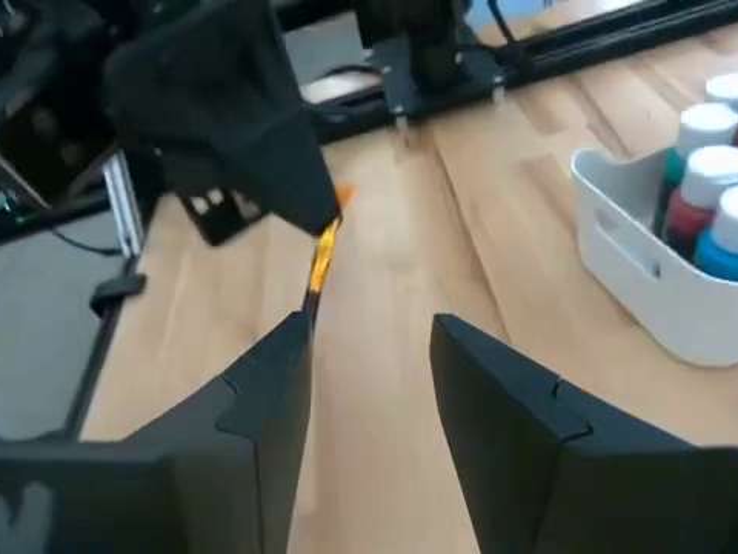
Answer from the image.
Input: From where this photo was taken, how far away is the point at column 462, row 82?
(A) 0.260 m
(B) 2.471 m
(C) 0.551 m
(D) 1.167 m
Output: C
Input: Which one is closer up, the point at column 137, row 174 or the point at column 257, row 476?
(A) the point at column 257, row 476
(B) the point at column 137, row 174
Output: A
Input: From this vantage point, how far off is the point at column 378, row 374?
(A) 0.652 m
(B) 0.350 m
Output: B
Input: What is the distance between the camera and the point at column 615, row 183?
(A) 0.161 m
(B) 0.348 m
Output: B
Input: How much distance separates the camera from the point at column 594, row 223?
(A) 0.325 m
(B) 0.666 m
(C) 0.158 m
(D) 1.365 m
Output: A
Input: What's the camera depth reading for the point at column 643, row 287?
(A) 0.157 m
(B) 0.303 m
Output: B
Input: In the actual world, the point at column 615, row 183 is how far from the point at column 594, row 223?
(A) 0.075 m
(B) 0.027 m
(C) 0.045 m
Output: C
